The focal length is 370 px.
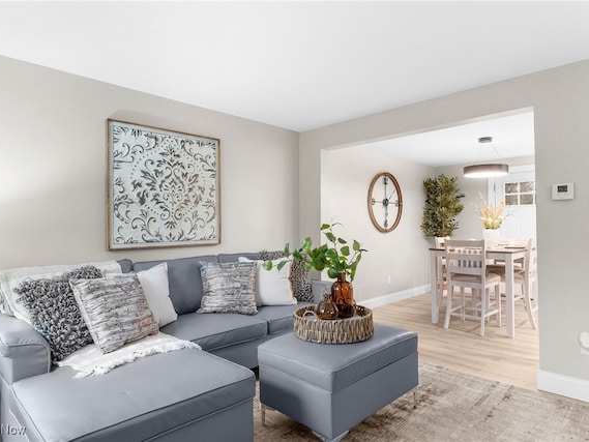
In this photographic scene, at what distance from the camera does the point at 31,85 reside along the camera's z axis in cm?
264

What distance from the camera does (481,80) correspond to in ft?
9.58

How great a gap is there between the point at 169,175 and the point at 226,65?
44.8 inches

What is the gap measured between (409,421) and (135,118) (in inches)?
120

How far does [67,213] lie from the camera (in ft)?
9.13

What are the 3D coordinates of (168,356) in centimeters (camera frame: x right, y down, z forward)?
(-66, 71, 193)

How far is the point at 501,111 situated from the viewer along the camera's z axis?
293cm

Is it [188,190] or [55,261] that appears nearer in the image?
[55,261]

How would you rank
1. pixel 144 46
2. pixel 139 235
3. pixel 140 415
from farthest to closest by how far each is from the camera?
pixel 139 235 > pixel 144 46 > pixel 140 415

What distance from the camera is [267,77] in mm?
2882

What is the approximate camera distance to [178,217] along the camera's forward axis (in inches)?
132

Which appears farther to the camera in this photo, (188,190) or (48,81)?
(188,190)

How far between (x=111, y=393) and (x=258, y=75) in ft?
7.58

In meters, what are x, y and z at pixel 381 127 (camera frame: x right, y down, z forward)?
(0.89, -0.95, 3.75)

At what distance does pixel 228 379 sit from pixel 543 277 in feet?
7.84

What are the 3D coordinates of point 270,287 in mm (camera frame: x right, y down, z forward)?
(-204, 570, 3171)

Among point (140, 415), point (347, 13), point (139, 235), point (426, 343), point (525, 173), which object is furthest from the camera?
point (525, 173)

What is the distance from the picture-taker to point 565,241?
2606 millimetres

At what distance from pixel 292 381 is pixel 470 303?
3916 mm

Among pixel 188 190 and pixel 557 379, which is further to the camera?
pixel 188 190

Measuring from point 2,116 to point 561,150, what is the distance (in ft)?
12.8

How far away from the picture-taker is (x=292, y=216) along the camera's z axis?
14.7 ft

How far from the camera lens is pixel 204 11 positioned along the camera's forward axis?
79.0 inches
